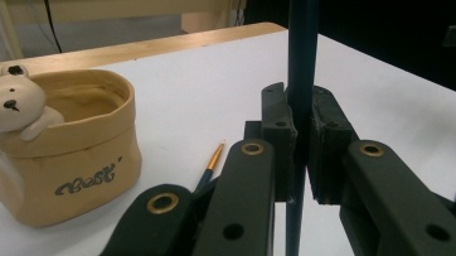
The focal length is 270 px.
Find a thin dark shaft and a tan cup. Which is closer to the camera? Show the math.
Thin dark shaft: pixel (297, 100), depth ≈ 9.1 cm
Tan cup: pixel (67, 170), depth ≈ 15.8 cm
Comparison: 9.1 < 15.8
Answer: thin dark shaft
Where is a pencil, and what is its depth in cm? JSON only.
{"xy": [208, 172], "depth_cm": 22.7}
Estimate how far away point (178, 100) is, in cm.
31.6
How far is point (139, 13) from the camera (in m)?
1.51
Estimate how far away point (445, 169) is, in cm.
29.3
